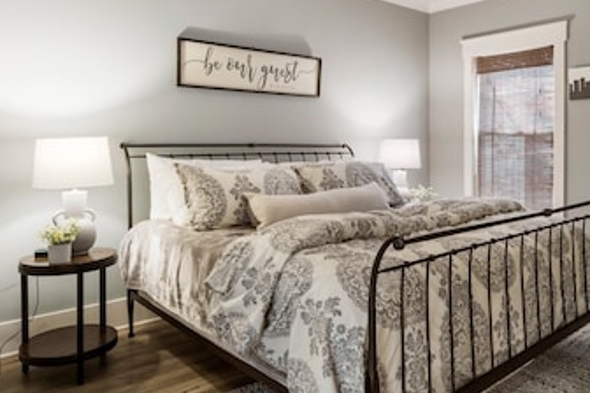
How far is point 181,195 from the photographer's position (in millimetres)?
2975

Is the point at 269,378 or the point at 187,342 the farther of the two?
the point at 187,342

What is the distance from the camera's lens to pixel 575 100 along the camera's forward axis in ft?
12.9

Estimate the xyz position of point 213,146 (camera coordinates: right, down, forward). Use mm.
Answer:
(-568, -367, 3738)

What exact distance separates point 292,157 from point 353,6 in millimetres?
1536

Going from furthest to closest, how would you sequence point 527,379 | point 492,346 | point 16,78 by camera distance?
1. point 16,78
2. point 527,379
3. point 492,346

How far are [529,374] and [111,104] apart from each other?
2893 mm

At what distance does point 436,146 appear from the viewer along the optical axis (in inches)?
203

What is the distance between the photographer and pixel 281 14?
13.2ft

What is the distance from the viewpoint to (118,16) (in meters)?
3.31

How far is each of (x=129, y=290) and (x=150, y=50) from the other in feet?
5.09

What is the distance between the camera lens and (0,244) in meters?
3.01

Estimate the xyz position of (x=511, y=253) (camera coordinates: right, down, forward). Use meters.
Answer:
(0.93, 0.24, 2.07)

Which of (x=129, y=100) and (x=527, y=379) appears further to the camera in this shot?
(x=129, y=100)

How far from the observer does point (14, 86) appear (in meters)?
3.00

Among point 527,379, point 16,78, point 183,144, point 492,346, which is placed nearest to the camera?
point 492,346

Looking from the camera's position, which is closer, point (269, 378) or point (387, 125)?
point (269, 378)

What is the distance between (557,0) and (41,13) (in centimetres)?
382

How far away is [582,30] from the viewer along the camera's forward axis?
3.84 metres

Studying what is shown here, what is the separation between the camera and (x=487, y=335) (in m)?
1.89

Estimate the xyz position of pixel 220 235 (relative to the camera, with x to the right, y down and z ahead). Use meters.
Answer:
(-0.37, 0.20, 2.67)

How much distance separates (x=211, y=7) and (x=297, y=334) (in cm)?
274

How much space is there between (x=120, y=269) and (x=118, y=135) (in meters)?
0.84
